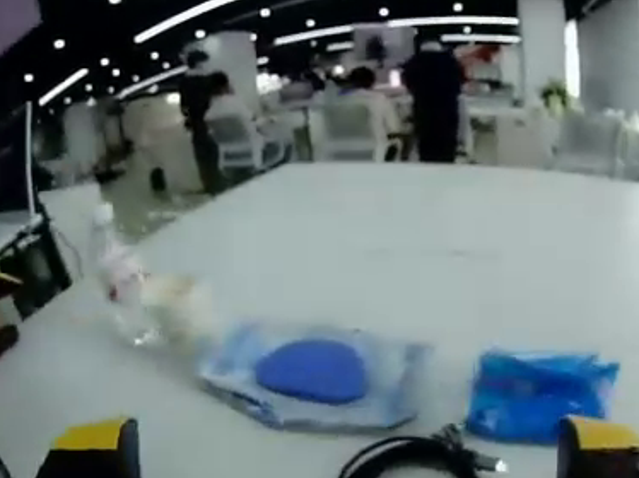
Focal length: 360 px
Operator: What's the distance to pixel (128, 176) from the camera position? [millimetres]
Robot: The camera is 4934 millimetres from pixel (128, 176).
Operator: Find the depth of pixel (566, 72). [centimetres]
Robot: 409.1 centimetres, roughly.
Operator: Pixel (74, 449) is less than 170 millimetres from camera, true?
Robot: Yes
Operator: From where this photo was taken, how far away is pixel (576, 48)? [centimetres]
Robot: I'd say 431.9 centimetres.
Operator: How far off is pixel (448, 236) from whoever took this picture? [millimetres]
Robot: About 587 millimetres from the camera.
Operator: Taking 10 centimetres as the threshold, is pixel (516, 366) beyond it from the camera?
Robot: Yes
